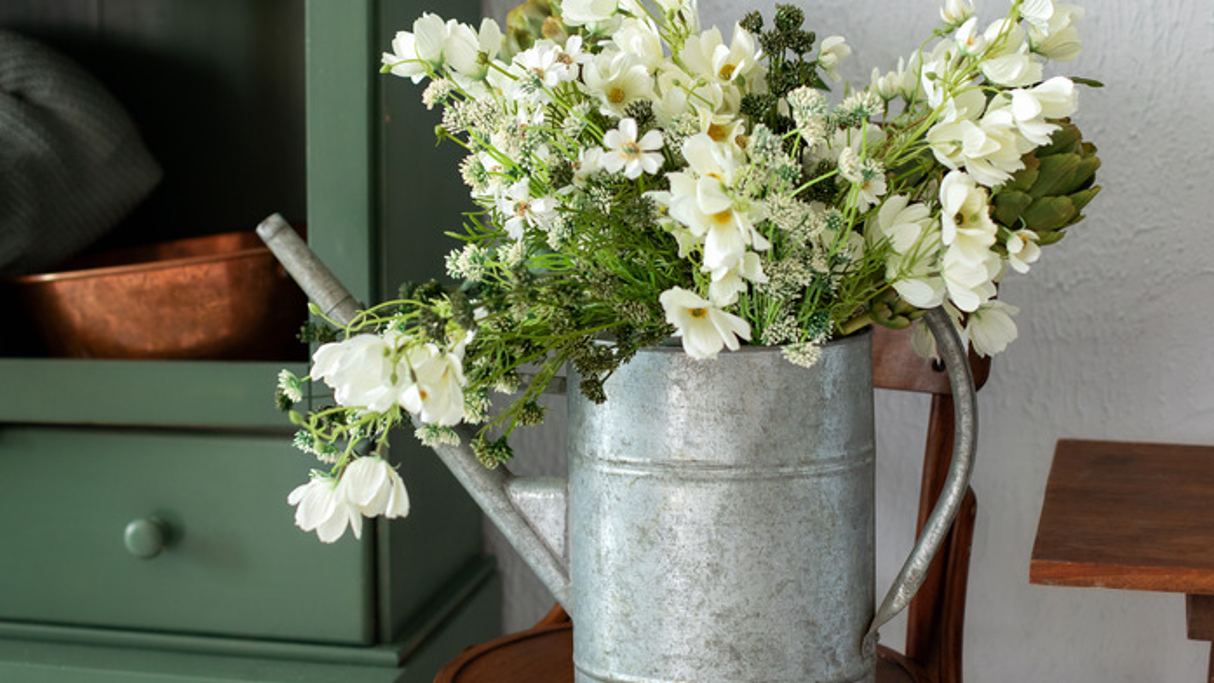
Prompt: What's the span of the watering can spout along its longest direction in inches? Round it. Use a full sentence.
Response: Along its longest axis, the watering can spout measures 14 in.

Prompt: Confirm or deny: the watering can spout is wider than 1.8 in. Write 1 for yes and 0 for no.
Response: 0

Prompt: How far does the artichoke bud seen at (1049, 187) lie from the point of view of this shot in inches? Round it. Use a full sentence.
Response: The distance from the camera to the artichoke bud seen at (1049, 187) comes out to 46 in.

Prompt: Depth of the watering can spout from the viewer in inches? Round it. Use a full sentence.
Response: The camera sees the watering can spout at a depth of 51 in.

